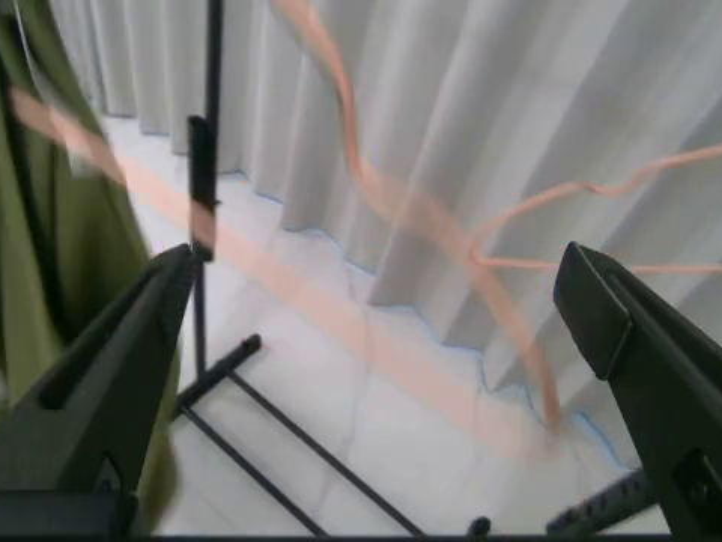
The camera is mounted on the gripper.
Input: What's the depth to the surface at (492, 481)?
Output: 1.18 meters
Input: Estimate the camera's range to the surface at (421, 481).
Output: 1.14 meters
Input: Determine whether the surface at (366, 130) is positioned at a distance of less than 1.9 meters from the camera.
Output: yes
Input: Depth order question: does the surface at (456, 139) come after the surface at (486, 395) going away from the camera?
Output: no
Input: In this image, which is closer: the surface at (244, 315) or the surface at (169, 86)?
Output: the surface at (244, 315)
